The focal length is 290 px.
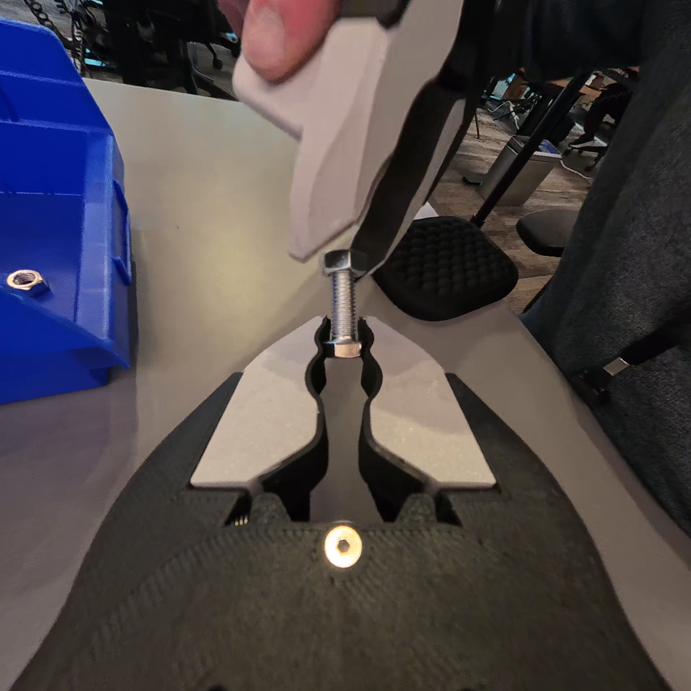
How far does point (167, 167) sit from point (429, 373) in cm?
35.1

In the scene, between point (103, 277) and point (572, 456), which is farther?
point (572, 456)

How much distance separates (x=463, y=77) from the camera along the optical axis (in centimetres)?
11.3

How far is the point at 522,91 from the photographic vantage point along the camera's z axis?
3651mm

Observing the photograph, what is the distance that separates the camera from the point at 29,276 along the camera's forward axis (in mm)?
189

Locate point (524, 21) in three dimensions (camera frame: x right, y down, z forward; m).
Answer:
(0.151, -0.274, 0.245)

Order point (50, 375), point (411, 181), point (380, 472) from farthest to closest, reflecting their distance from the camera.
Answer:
point (50, 375)
point (411, 181)
point (380, 472)

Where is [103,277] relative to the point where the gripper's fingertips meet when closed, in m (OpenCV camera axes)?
(-0.128, -0.025, 0.011)

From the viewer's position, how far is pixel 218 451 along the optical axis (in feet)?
0.23

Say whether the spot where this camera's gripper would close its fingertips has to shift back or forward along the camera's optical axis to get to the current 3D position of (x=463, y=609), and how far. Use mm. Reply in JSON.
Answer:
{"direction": "back", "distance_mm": 100}

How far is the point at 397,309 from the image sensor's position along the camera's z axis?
27.5 cm

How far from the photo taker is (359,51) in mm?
66

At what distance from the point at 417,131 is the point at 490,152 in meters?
3.45

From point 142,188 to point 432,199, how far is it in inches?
79.84

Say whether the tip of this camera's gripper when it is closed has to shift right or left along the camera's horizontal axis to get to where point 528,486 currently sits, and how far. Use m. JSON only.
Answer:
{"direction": "right", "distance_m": 0.039}

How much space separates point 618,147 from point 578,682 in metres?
0.34

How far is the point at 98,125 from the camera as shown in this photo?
0.22 m

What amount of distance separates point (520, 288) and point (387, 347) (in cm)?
190.5

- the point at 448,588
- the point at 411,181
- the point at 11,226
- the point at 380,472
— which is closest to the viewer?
the point at 448,588

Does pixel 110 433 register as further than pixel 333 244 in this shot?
No

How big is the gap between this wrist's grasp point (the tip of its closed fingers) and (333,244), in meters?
0.17

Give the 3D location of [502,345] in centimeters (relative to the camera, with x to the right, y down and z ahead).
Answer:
(15.5, 0.0, 28.5)

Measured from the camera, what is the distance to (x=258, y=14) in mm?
77

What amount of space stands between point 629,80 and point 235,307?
216.5cm

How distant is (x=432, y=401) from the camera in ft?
0.27

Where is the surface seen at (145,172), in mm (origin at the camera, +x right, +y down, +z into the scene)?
(-197, -170, 285)

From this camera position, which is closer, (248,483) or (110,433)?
(248,483)
